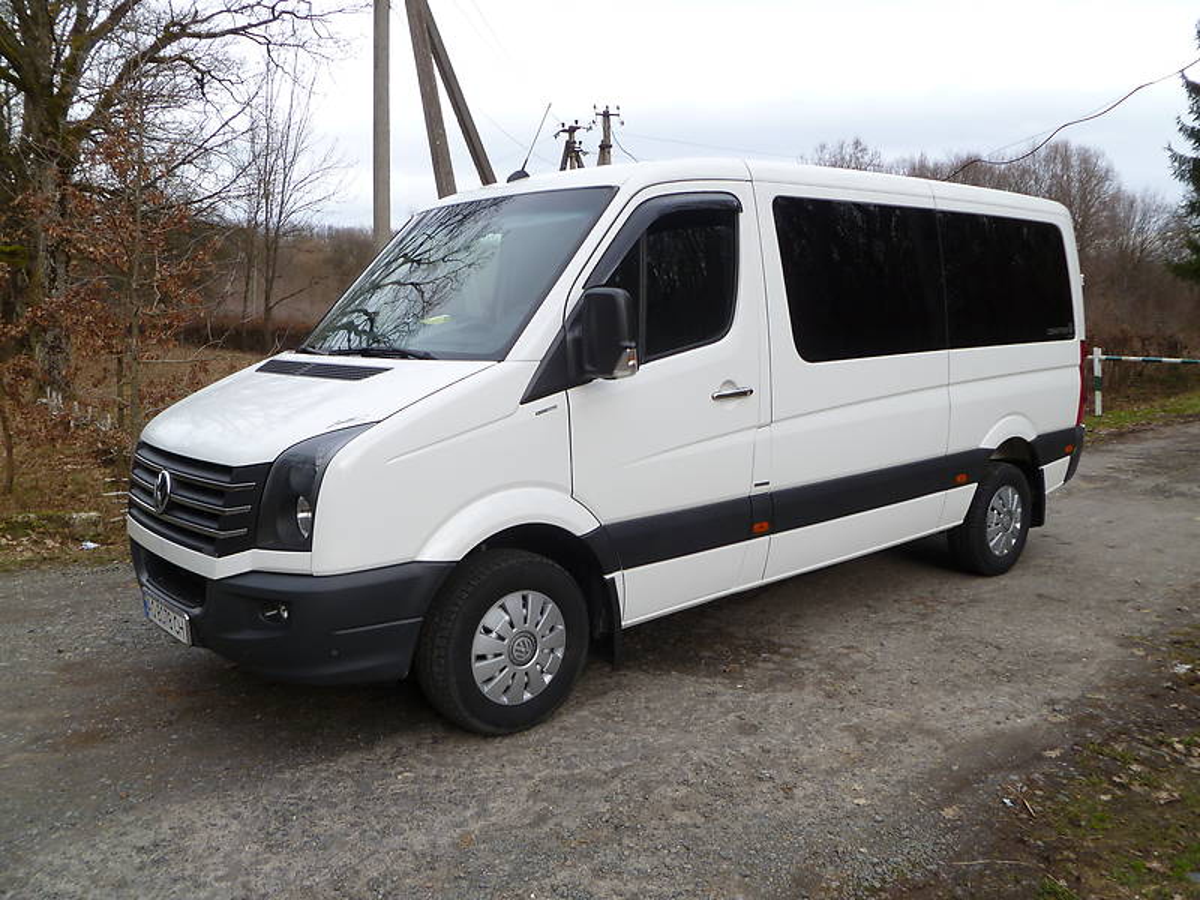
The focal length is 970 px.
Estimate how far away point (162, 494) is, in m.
3.630
